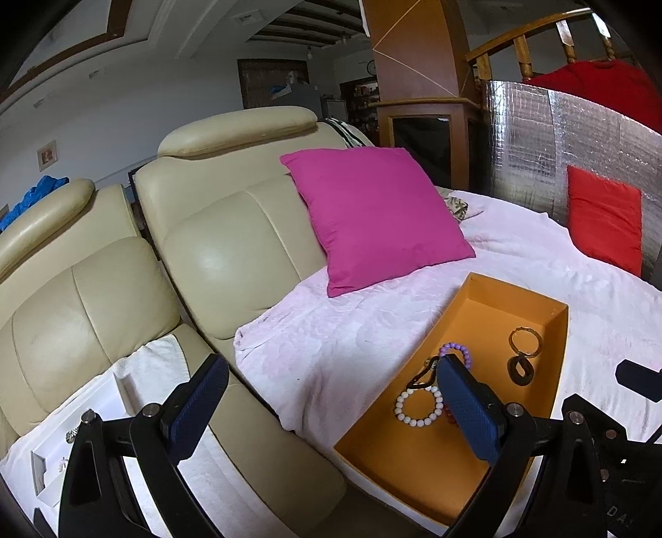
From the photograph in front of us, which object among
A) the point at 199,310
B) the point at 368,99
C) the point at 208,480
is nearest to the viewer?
the point at 208,480

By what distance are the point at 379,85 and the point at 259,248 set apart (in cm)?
95.2

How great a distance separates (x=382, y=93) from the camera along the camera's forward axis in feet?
2.876

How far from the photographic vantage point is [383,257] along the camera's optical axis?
50.8cm

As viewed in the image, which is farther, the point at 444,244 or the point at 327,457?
the point at 444,244

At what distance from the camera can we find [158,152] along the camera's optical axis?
529 mm

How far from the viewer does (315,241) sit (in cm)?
57.8

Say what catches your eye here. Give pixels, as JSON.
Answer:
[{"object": "white compartment box", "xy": [88, 401]}]

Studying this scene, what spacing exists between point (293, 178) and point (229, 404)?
503mm

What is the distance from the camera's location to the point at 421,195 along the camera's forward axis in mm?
569

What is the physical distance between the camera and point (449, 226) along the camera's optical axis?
1.864 feet

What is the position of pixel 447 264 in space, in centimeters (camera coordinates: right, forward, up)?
(27.9, 56.6, 4.9)

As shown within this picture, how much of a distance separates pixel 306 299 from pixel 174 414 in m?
0.455

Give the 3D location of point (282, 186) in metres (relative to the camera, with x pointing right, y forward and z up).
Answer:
(-0.119, 0.589, 0.244)

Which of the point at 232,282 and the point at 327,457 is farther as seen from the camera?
the point at 232,282

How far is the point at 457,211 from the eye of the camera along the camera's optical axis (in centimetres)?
63.1

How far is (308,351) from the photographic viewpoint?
0.416 metres

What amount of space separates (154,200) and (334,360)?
56.4 cm
